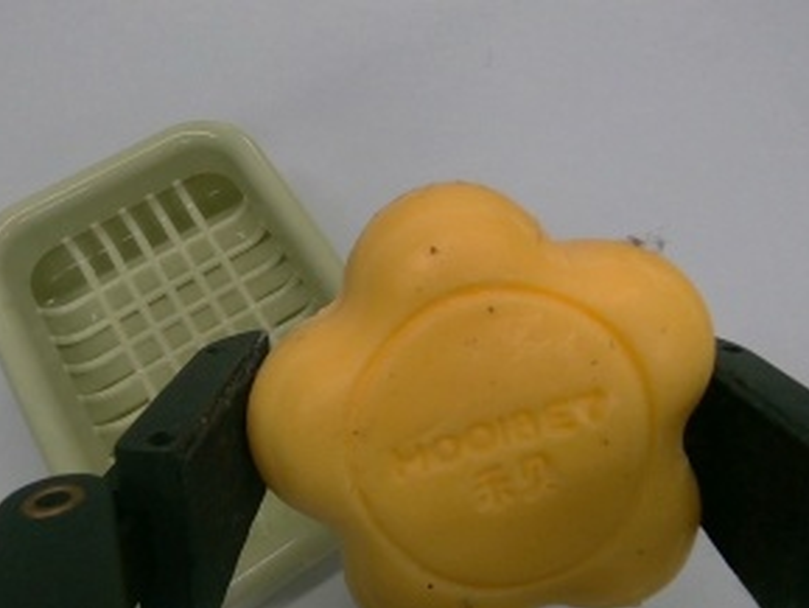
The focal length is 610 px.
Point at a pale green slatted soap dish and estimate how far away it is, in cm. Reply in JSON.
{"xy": [163, 256], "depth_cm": 17.8}
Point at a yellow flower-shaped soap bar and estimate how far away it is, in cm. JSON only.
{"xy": [477, 399], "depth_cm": 7.0}
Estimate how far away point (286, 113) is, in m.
0.215
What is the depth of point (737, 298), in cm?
19.4
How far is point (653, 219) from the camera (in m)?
0.203
